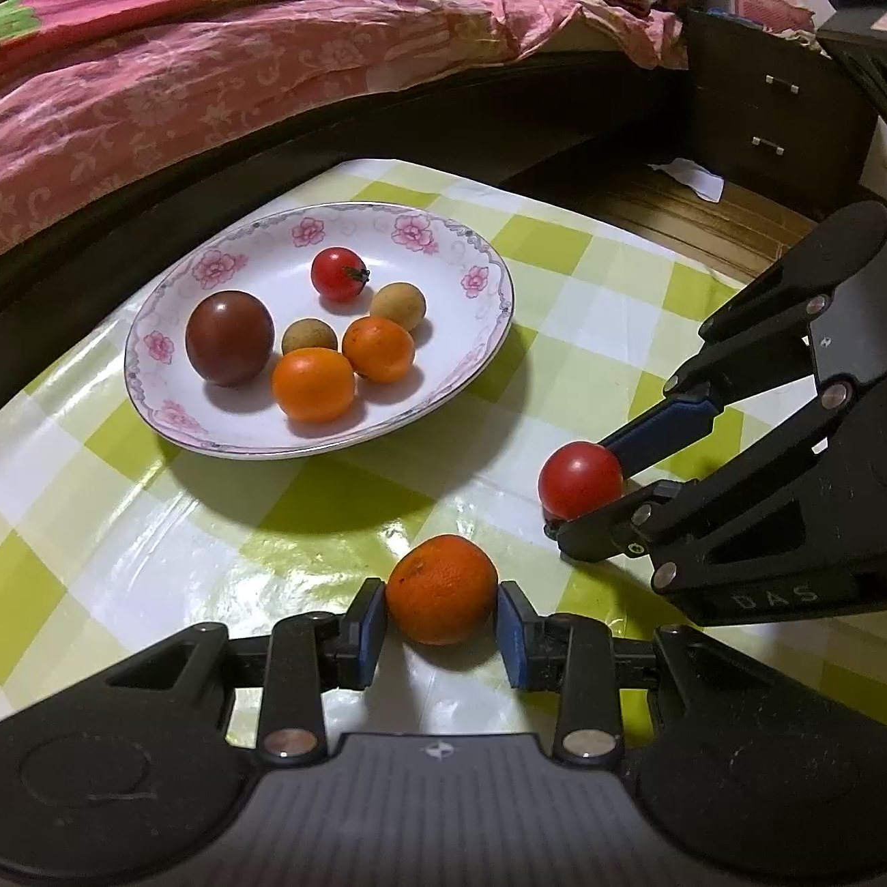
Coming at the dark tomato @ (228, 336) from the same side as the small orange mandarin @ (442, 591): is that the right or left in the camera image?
Right
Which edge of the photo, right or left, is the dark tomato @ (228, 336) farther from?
Right
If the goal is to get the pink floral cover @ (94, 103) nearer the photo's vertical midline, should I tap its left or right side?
Left
